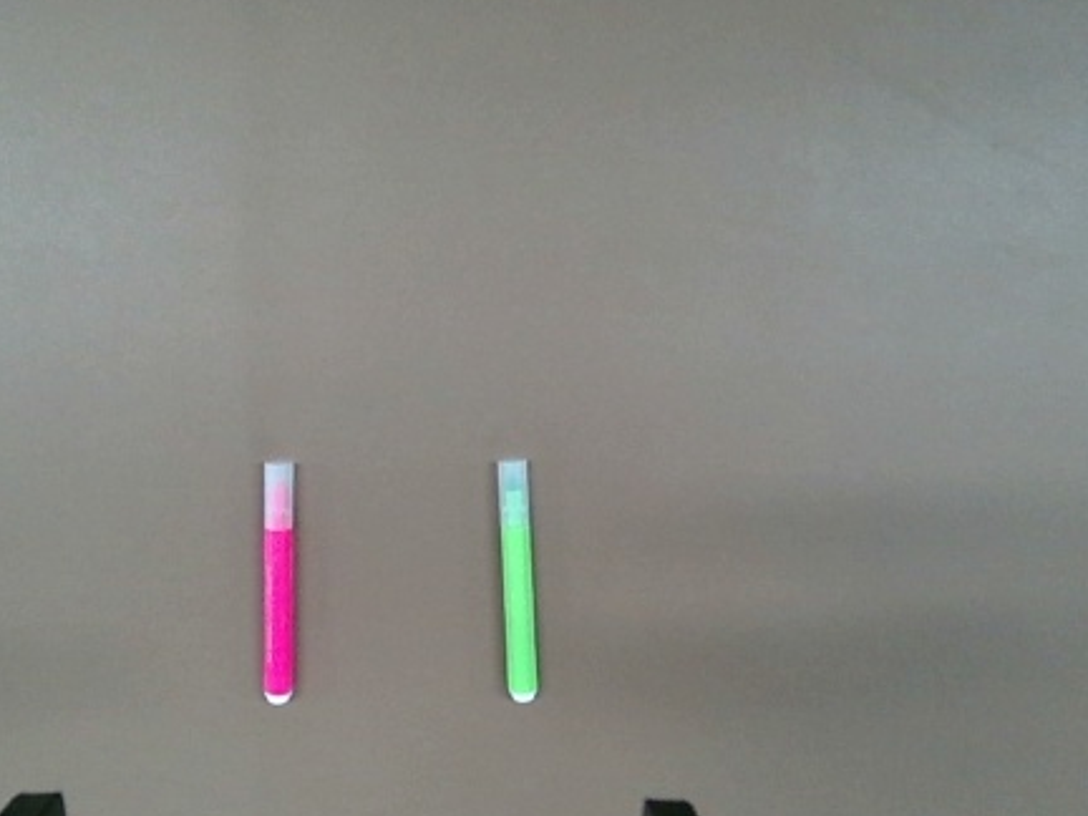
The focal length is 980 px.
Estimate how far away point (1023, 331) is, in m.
0.51
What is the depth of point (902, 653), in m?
0.53
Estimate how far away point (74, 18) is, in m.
0.49
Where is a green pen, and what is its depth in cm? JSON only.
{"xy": [510, 472], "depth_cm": 51.8}
